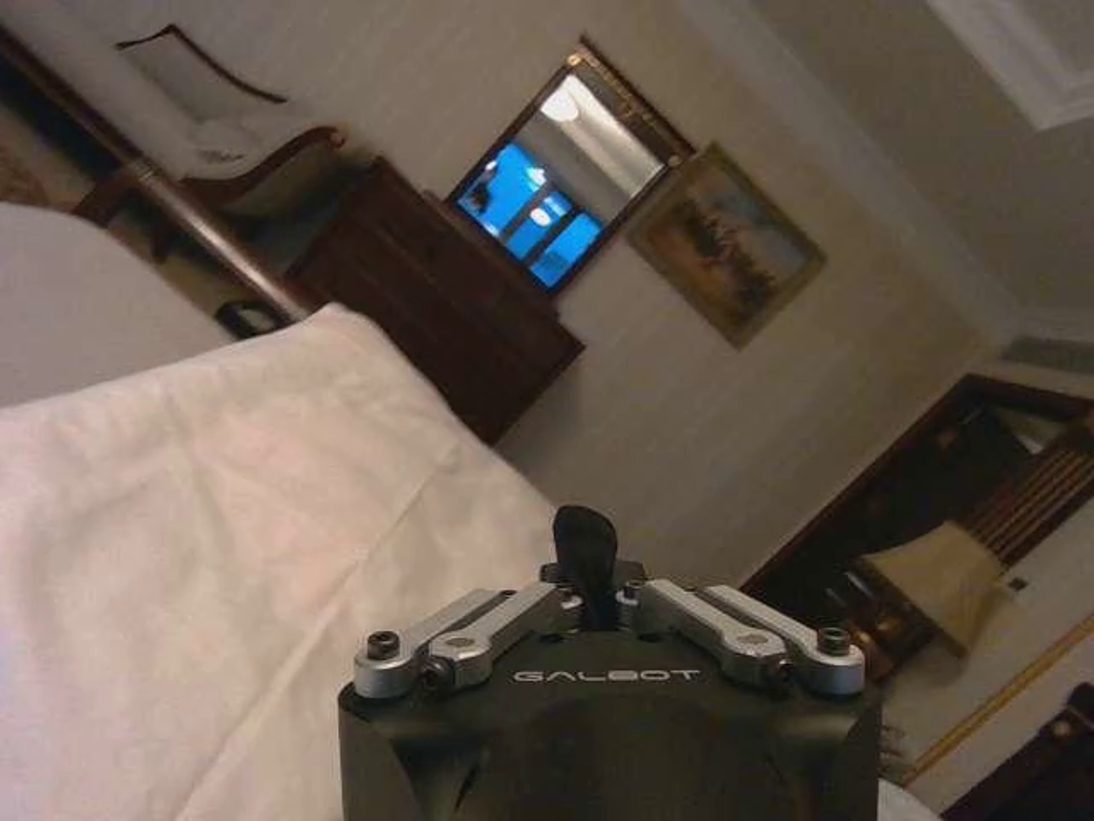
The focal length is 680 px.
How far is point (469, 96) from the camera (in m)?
3.13
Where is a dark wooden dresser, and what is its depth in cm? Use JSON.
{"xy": [397, 255], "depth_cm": 278.9}
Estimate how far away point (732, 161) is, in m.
3.22
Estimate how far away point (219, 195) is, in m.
2.50
